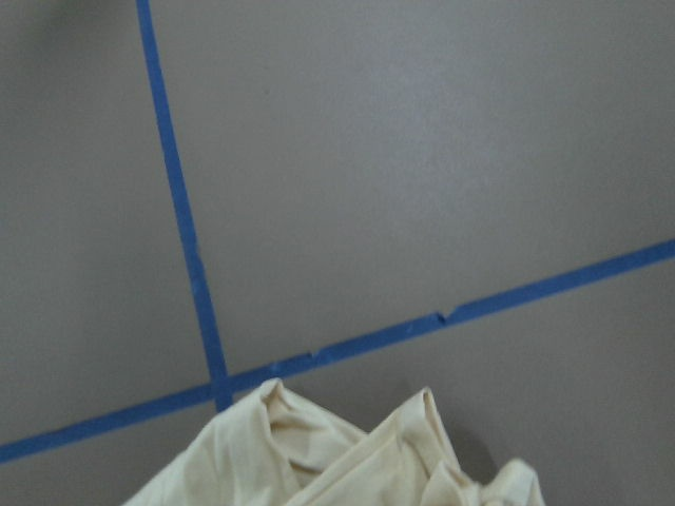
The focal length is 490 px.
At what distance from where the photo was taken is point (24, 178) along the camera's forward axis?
33.2 cm

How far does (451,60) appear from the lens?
32.9cm

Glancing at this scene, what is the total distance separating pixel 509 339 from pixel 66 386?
0.250 metres

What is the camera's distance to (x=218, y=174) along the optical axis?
31.7cm

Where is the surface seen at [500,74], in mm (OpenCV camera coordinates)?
(106, -117, 321)

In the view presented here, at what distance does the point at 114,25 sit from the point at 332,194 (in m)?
0.228

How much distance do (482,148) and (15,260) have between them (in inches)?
11.98

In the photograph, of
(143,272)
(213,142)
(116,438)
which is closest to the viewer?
(116,438)

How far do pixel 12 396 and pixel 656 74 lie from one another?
0.439 m

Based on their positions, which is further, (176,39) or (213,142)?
(176,39)

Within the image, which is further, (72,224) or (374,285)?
(72,224)

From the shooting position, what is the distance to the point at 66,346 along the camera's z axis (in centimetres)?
28.7

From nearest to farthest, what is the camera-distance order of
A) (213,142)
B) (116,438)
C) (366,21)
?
(116,438), (213,142), (366,21)

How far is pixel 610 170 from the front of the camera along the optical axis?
29.0cm

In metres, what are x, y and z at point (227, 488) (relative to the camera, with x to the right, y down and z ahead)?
(-0.055, 0.117, 0.241)

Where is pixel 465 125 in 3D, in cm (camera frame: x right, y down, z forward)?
(8.1, -8.0, 31.1)

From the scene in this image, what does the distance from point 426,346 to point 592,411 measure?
0.288 ft

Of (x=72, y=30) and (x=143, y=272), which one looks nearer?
(x=143, y=272)

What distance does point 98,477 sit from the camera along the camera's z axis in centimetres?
26.0

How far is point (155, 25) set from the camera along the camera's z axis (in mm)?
368

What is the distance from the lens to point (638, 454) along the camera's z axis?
0.780ft

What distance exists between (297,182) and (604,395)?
0.209m

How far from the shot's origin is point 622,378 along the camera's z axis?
0.821 feet
